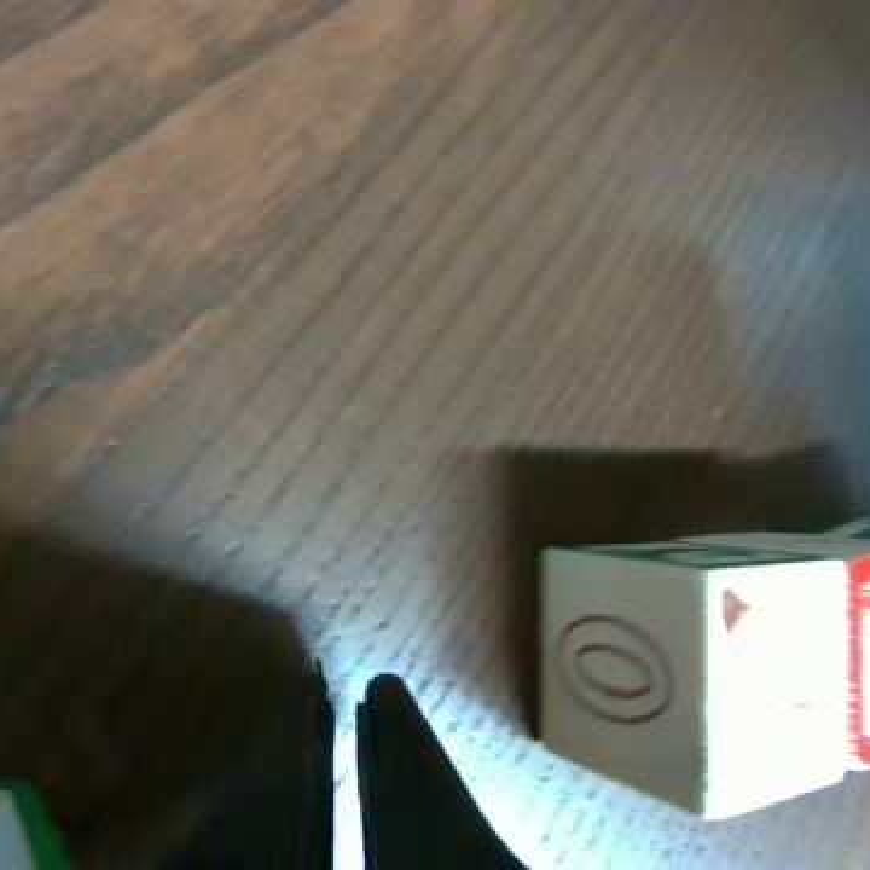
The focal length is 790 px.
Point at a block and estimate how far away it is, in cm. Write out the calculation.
Position in the image: (692, 629)
Opposite edges: (543, 677), (847, 682)
Span in the image = sqrt((847 - 543)^2 + (682 - 677)^2) = 304 px
Actual span ≈ 4.0 cm
Depth = focal length * actual span / span in the image = 790 * 4.0 / 304 = 10.4 cm
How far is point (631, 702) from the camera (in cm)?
10.2
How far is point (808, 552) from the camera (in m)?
0.114
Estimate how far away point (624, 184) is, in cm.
13.2
